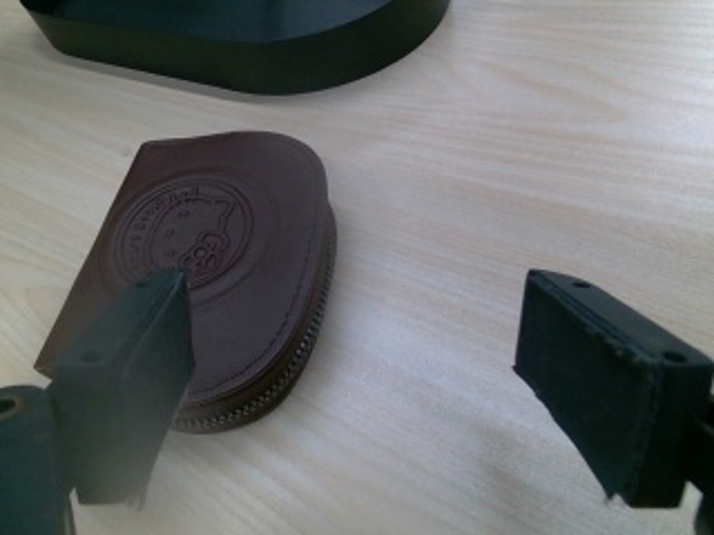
<question>Depth estimate for the pouch at (208, 268), please.</question>
<answer>Around 15.1 cm</answer>
<question>What is the distance between the spot at (112, 284) and the pouch at (208, 268), measured point to point?</question>
<answer>Around 3.4 cm</answer>
<question>What's the depth to the spot at (683, 110)?</question>
<answer>Around 19.4 cm</answer>
<question>How far back from the lens is the spot at (407, 391)?</question>
<answer>Around 14.9 cm</answer>
<question>I want to know how far the spot at (358, 417) is from the camera.</question>
<answer>Around 14.7 cm</answer>
